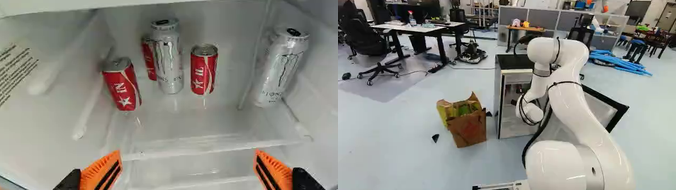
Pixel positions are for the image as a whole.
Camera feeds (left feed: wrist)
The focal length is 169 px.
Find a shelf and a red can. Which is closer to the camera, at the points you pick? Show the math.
Shelf: pixel (190, 126), depth ≈ 55.2 cm
Red can: pixel (122, 84), depth ≈ 32.2 cm
Comparison: 32.2 < 55.2
Answer: red can
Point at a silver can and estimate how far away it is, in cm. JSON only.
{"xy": [168, 57], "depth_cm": 34.0}
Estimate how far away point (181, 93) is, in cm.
54.3
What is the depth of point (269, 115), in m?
0.439
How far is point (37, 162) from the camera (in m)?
0.174
